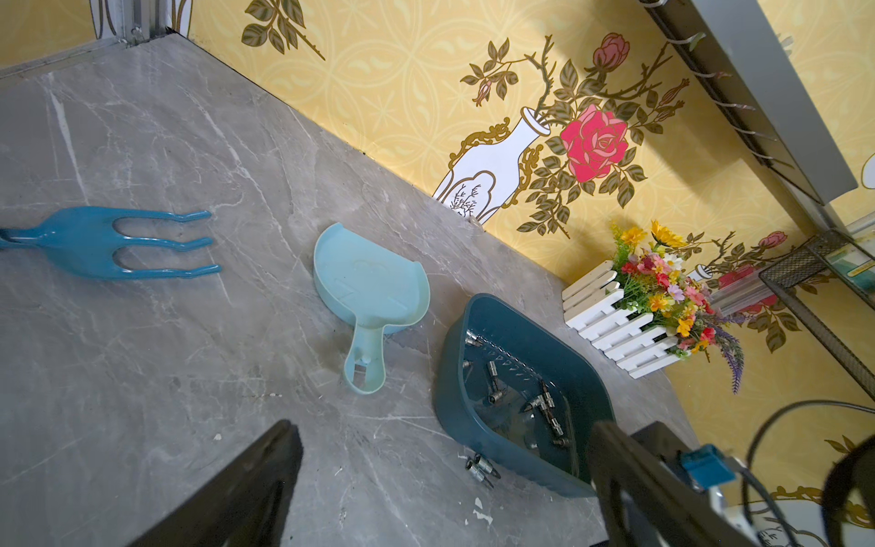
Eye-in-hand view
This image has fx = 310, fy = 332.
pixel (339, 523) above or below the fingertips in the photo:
Below
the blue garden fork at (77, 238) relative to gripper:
Left: 0.269 meters, then up: 0.003 meters, then forward: 0.148 meters
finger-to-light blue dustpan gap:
0.292 meters
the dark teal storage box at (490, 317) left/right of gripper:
Right
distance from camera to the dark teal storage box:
0.408 meters
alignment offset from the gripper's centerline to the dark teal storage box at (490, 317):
Right: 0.068 meters, then down: 0.154 meters
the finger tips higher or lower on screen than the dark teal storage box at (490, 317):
Lower
